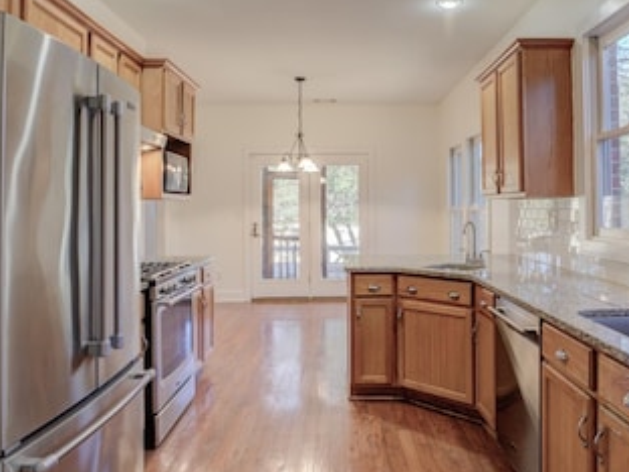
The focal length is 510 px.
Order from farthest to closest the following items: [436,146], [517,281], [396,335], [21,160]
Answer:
1. [436,146]
2. [396,335]
3. [517,281]
4. [21,160]

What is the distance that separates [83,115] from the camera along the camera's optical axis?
167cm

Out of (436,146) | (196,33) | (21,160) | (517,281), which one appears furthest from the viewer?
(436,146)

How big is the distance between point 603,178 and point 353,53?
2679mm

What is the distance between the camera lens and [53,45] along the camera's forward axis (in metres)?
1.54

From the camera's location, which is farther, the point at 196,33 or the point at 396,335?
the point at 196,33

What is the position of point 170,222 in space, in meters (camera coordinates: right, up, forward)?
(-1.86, 0.21, 7.09)

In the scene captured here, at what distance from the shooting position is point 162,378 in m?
3.01

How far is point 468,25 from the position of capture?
151 inches

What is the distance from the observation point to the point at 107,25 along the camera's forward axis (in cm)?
371

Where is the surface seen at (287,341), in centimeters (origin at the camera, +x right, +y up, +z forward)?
(-22, -98, 501)

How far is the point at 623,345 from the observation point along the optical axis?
1.36m

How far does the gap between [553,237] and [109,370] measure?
8.56 ft

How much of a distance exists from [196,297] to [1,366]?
7.39 ft

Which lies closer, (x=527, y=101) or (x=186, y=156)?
(x=527, y=101)

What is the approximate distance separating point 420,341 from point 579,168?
1407 mm

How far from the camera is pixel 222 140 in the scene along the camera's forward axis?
7.08 metres

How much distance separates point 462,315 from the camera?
9.49 feet

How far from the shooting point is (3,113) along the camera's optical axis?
54.3 inches

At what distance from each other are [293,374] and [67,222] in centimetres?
273

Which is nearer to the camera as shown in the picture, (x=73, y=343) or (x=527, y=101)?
(x=73, y=343)

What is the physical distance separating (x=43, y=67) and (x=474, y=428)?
108 inches

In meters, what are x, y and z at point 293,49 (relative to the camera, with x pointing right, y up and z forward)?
(-0.16, 1.69, 4.53)
